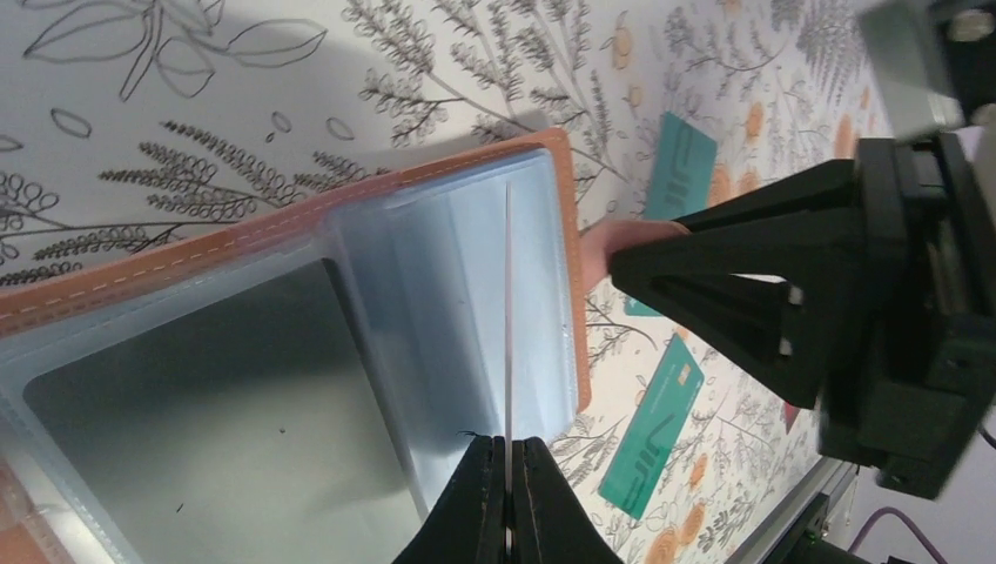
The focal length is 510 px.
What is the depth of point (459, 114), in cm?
13.6
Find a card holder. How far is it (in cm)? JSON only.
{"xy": [275, 363], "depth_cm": 11.0}
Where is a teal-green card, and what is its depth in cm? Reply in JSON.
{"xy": [638, 463], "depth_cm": 24.6}
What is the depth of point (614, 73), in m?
0.178
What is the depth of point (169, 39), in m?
0.090
